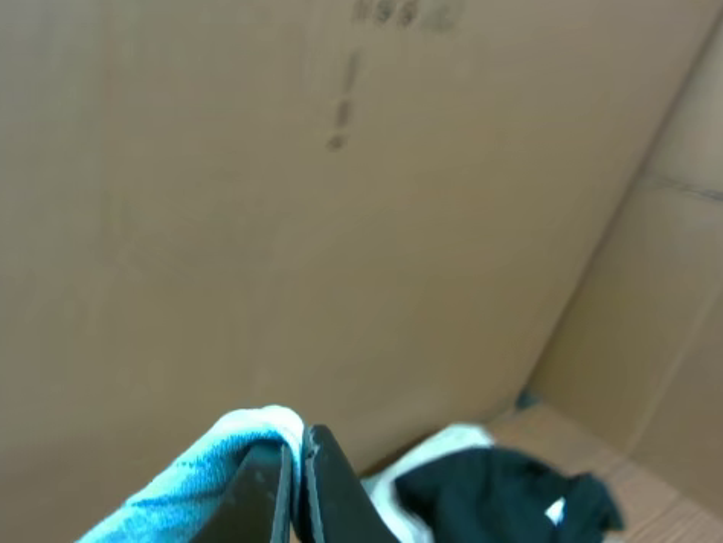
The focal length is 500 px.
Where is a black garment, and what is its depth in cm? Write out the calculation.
Pixel: (484, 491)
Edge pixels: (398, 495), (609, 495)
Span in pixels = 609 - 398 = 211 px
Real span ~ 27.2 cm
Distance from the camera = focal length * real span / span in pixels = 500 * 27.2 / 211 = 64.5 cm
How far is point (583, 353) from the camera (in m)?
0.898
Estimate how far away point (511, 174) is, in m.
0.578
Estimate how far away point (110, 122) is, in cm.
30.3
